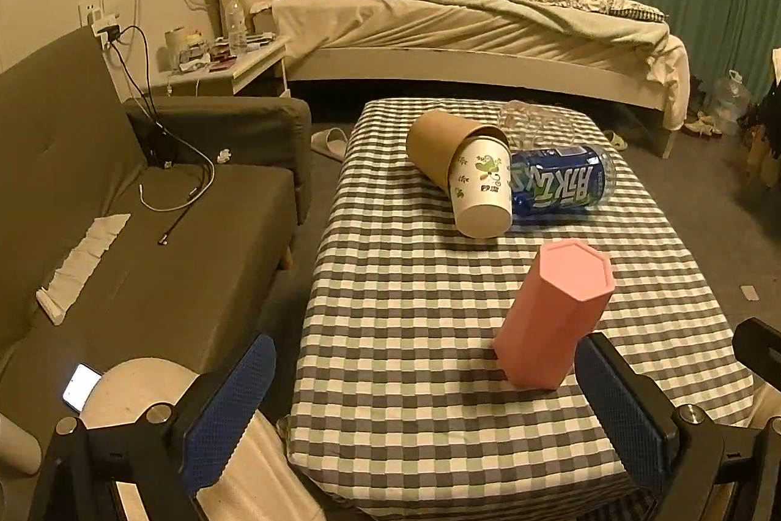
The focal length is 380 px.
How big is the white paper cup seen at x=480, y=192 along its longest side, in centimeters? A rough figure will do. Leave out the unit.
10
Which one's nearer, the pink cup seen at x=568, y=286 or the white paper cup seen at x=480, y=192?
pink cup
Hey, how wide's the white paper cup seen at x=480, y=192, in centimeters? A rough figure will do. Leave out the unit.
6
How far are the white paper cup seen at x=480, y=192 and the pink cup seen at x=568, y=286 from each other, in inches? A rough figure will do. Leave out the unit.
6
